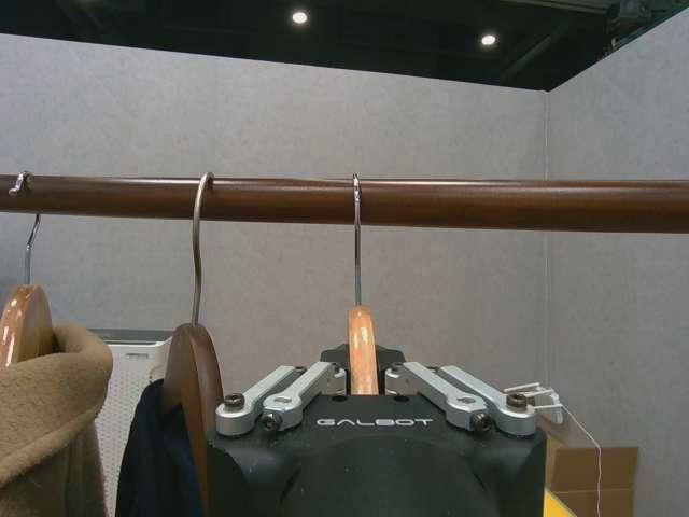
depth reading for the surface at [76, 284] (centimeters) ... 81.1
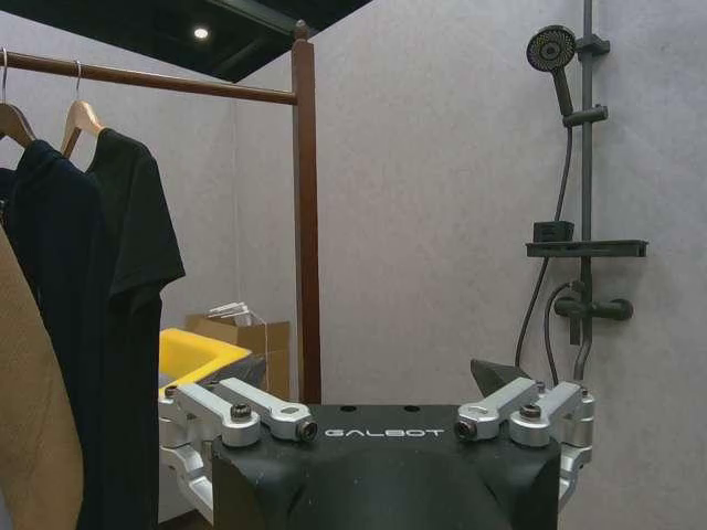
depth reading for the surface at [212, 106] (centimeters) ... 214.8
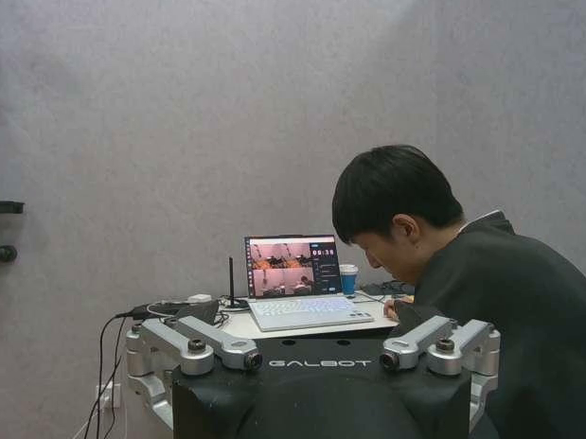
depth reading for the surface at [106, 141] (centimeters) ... 112.7
